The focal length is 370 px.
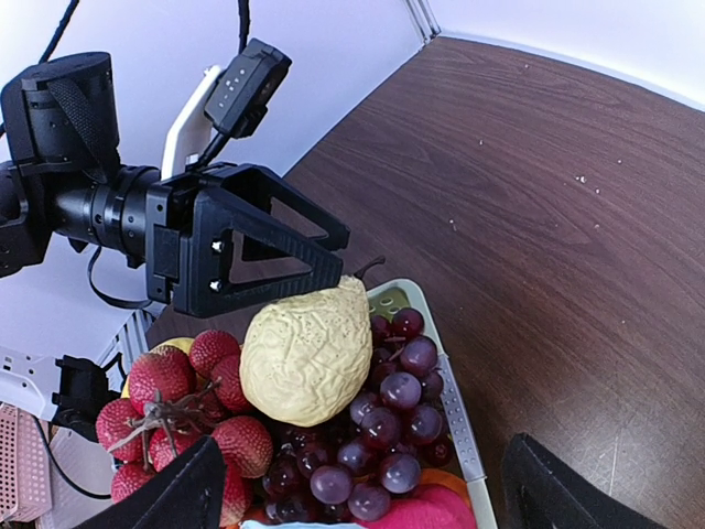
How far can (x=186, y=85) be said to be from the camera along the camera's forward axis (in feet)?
1.442

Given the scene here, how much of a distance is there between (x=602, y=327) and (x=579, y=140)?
0.671 ft

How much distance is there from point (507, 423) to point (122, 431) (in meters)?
0.261

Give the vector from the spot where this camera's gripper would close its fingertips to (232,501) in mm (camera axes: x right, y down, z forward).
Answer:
(-61, 58, 52)

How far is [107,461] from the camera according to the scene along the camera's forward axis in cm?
43.4

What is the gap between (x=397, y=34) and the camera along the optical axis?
22.93 inches

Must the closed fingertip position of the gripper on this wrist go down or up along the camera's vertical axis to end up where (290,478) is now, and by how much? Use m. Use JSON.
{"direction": "down", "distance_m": 0.051}

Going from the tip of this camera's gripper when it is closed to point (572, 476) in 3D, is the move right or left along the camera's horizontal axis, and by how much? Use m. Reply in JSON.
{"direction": "right", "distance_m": 0.046}

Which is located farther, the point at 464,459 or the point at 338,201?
the point at 338,201

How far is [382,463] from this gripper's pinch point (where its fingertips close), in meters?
0.080

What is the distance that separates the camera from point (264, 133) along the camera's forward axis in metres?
0.550

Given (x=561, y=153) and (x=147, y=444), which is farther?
(x=561, y=153)

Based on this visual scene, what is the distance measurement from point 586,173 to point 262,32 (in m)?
0.463

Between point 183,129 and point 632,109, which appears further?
point 632,109

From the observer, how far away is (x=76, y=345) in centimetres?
53.3

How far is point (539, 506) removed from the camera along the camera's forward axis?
0.070 metres

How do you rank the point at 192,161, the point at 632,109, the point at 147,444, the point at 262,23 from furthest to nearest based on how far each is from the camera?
the point at 262,23 → the point at 632,109 → the point at 192,161 → the point at 147,444

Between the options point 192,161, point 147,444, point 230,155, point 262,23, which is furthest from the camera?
point 230,155

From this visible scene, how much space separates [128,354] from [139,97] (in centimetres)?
40.0

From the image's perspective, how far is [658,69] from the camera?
0.996 ft

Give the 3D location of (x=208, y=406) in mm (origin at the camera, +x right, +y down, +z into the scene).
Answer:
(-80, 77, 179)

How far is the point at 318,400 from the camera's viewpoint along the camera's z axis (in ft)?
0.533

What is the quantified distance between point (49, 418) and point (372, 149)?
52.3cm

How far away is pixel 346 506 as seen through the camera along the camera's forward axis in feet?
0.492

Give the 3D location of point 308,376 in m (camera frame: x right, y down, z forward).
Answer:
(-0.022, 0.051, 0.163)

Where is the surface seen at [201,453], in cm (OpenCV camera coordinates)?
(-4.0, 4.9, 8.2)

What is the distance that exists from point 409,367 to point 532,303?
15.6 cm
